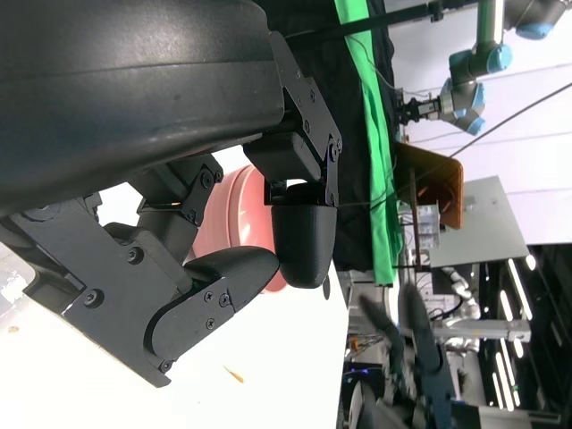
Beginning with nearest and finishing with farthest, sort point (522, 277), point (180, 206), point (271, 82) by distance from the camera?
point (271, 82) < point (180, 206) < point (522, 277)

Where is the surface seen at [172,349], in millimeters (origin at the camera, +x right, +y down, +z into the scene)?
(-30, 35, 91)

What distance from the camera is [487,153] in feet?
7.114

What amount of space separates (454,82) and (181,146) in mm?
1364

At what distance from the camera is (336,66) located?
878 millimetres

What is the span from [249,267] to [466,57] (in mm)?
1327

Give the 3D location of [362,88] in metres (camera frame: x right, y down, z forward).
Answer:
(0.185, -0.325, 0.914)

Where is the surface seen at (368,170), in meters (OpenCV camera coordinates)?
(0.213, -0.121, 0.973)

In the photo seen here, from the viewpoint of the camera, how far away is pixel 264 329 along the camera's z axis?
0.445 meters

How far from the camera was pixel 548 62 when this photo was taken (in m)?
1.838

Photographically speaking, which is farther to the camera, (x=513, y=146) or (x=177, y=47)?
(x=513, y=146)

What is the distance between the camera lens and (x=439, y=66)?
183.6 cm

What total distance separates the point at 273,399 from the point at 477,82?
119.6 cm

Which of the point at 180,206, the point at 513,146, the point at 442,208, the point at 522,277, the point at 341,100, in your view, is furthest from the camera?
the point at 522,277

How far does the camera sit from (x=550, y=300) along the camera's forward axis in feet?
16.119

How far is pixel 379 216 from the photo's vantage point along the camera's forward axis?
3.425 ft

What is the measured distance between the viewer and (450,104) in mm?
1261

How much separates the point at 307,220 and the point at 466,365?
6.134 meters

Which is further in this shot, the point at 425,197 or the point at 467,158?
the point at 467,158

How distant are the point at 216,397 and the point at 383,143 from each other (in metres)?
0.875

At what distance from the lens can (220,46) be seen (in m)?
0.075

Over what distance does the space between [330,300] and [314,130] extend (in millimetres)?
675

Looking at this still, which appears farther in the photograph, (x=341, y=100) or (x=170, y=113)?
(x=341, y=100)
